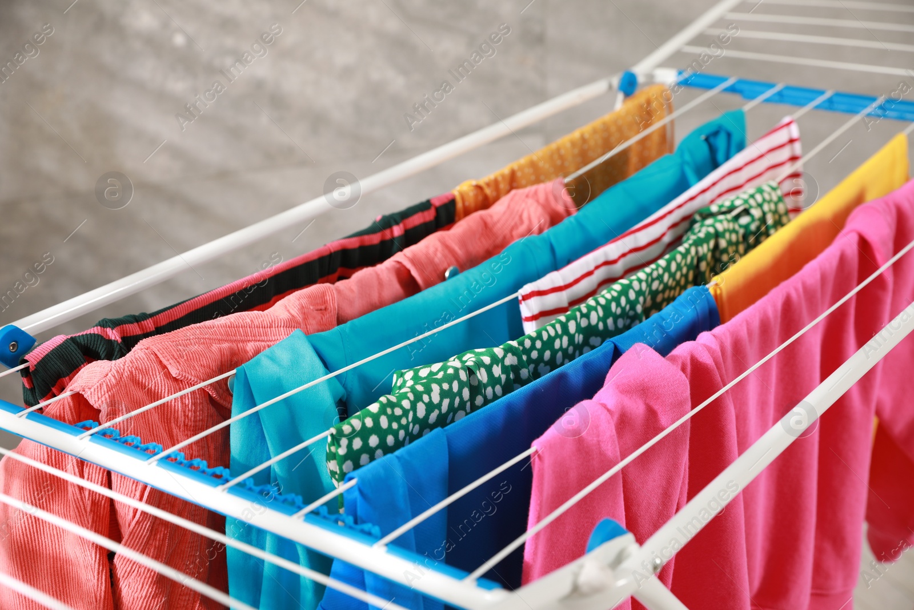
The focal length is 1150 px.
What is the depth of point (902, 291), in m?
1.341
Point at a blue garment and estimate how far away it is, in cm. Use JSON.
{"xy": [513, 271], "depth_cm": 124.4}
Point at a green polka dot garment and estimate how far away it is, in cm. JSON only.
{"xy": [557, 337], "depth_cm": 114.2}
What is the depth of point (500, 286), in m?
1.231
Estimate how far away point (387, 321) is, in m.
1.160
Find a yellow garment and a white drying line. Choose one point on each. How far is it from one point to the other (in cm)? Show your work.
Yellow garment: pixel (581, 155), depth ≈ 152.9 cm
White drying line: pixel (369, 358), depth ≈ 108.2 cm
Offset in the image plane ≈ 35.3 cm
Depth offset = 152.9 − 108.2 = 44.7 cm
Total distance = √(offset in the image plane² + depth offset²) = √(35.3² + 44.7²) = 57.0 cm
